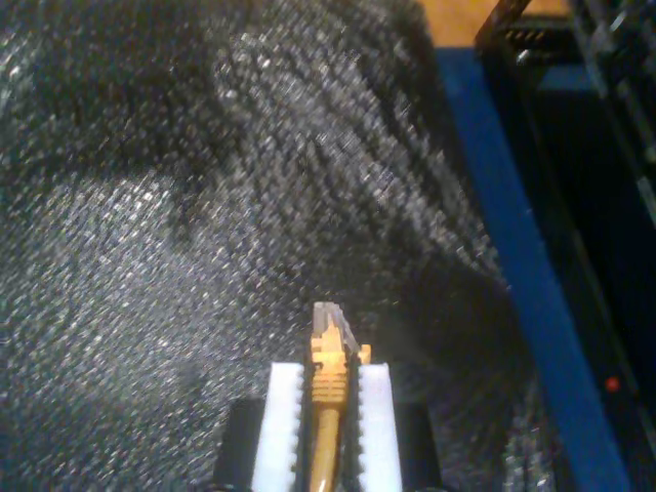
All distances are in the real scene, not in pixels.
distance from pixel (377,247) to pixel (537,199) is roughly 19 cm
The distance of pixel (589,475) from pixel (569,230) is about 20 cm.
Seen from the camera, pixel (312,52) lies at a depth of 52 cm.
